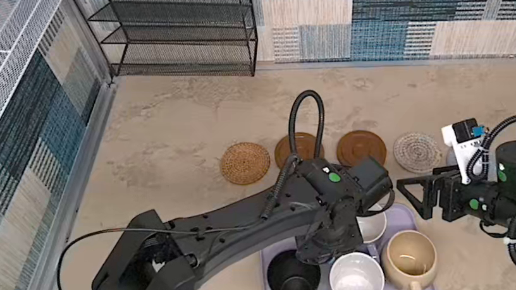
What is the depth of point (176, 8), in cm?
113.3
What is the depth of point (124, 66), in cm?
112.2
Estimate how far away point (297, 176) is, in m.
0.590
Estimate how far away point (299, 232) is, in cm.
57.3
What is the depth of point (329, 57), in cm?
125.4
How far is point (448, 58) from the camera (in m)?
1.266
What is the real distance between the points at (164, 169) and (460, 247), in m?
0.637
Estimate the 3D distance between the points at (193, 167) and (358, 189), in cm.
51.0
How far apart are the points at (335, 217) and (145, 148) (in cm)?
63.3
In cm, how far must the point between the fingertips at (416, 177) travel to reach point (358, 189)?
18.3
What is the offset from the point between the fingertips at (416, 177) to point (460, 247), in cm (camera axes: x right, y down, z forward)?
11.0, 15.1, 12.3
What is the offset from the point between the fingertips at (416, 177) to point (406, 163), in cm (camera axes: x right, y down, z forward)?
2.5, 0.2, 23.3
